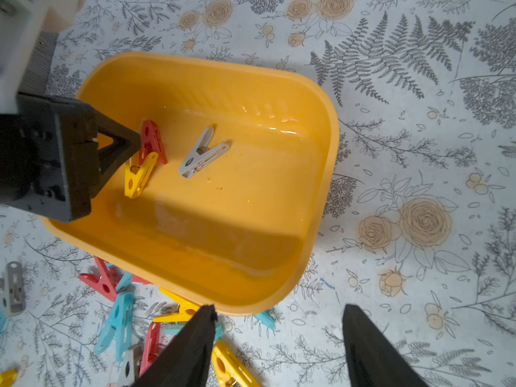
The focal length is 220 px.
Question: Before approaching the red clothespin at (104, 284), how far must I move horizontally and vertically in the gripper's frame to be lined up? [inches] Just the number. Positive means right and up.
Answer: -7.0, -3.4

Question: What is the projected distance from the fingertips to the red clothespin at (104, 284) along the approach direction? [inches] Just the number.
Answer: 3.7

